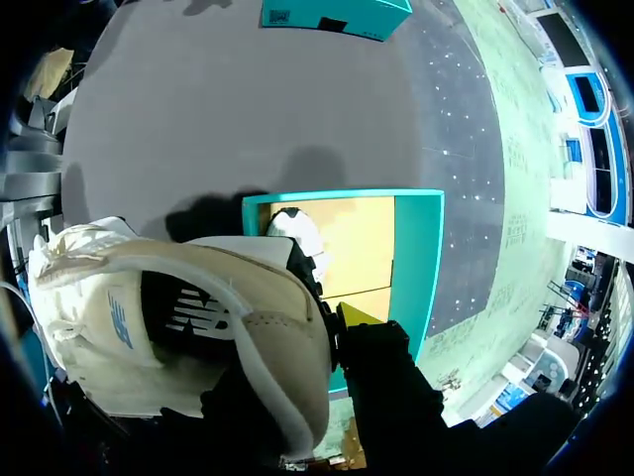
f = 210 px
What is the depth value of the point at (481, 347)?
Approximately 2.034 m.

How far off is the point at (408, 175) from whoever took this picture?
Approximately 0.432 m.

Which is more close to camera, the point at (335, 376) or the point at (177, 271)?
The point at (177, 271).

depth of the point at (280, 123)
Approximately 0.353 m.

From where this photo was taken, how far away is the point at (174, 89)?
Approximately 0.281 m.

